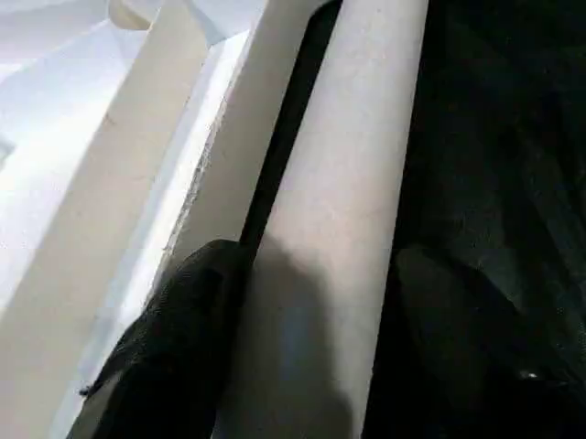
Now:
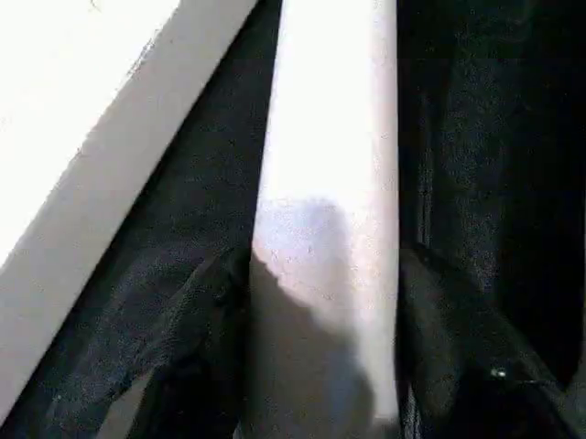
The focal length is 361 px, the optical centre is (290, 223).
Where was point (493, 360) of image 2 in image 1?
on the gripper
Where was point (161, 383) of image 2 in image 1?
on the gripper
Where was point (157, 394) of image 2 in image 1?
on the gripper
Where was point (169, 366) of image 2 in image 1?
on the gripper
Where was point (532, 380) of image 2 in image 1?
on the gripper
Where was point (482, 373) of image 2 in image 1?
on the gripper
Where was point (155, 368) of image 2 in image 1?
on the gripper
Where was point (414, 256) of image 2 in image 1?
on the gripper
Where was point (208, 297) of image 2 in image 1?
on the gripper
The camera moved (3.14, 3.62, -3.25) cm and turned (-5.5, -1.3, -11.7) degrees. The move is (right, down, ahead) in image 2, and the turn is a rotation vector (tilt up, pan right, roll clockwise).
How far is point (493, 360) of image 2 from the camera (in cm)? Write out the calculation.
Match in image 1: it moves with the camera, so can't triangulate
Depth by eye ≈ 6.4 cm
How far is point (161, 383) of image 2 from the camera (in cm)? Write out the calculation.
Match in image 1: it moves with the camera, so can't triangulate
Depth by eye ≈ 6.2 cm
